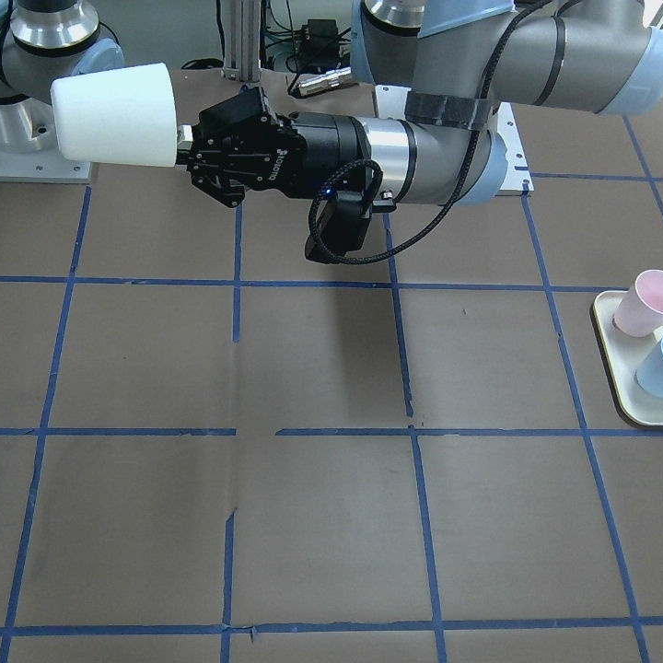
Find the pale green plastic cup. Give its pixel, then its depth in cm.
(122, 115), 46.7 cm
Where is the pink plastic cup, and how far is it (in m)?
(655, 296), 0.938 m
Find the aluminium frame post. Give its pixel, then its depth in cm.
(242, 18), 109.2 cm
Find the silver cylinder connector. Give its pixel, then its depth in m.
(335, 78), 1.180 m
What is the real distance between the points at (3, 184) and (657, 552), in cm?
108.4
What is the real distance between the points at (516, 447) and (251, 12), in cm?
81.5
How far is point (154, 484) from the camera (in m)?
0.810
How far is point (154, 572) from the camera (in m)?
0.762
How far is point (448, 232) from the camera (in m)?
1.039
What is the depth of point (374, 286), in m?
0.980
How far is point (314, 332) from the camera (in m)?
0.934
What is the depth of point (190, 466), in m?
0.826
